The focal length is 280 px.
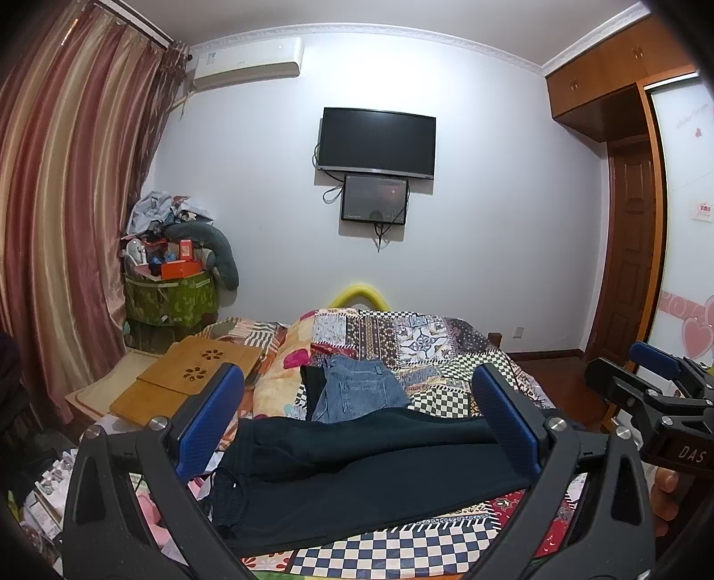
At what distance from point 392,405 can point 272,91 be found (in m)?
2.025

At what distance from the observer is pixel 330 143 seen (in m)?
1.555

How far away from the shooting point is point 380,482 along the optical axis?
33.7 centimetres

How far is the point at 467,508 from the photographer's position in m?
0.262

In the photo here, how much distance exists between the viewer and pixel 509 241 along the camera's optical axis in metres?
1.765

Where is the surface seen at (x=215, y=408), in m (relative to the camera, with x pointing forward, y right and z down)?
(0.080, -0.050, 0.042)

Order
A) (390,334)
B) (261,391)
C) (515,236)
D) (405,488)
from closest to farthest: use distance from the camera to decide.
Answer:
(405,488) < (261,391) < (390,334) < (515,236)

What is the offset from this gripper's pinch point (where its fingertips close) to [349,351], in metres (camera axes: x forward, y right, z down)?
(0.803, -0.032, 0.188)

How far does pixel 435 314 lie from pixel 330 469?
5.248 ft

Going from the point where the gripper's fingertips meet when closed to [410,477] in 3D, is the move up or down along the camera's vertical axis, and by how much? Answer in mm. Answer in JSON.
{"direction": "down", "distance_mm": 257}

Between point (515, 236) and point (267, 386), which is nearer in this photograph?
point (267, 386)

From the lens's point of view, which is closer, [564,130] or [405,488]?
[405,488]

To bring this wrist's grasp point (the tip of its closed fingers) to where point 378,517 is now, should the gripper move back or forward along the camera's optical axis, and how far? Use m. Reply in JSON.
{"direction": "forward", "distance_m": 0.131}

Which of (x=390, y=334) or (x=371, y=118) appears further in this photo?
(x=371, y=118)

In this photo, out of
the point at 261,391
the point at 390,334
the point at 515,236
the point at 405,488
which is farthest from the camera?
the point at 515,236

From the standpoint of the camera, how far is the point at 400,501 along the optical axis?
11.43 inches

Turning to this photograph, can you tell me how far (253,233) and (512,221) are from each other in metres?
1.839

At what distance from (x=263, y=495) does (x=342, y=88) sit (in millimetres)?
2079

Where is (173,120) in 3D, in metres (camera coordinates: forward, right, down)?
(1.524, -1.493, -1.348)

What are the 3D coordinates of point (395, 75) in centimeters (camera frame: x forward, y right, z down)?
(149.3, 25.7, -149.1)

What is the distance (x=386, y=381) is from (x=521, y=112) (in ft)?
7.115

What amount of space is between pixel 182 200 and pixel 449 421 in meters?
1.988

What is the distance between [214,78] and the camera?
139.4 cm

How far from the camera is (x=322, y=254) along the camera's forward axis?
1783 mm

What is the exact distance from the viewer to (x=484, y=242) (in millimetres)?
1769

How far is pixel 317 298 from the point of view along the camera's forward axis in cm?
184.8

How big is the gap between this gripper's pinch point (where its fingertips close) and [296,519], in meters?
0.344
